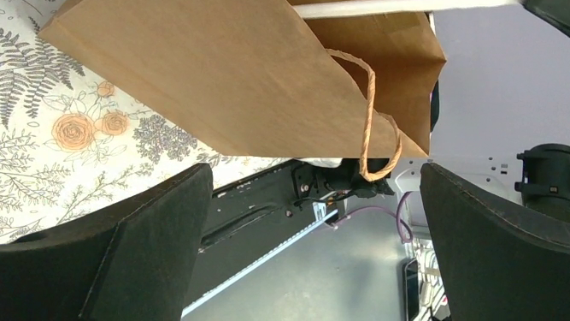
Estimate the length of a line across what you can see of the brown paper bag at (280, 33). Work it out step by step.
Physical size ≈ 38.1 cm
Opposite edges: (40, 33), (432, 33)
Apparent size = 432 - 40 = 392 px
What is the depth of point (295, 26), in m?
0.216
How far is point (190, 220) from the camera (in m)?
0.123
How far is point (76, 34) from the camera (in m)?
0.331
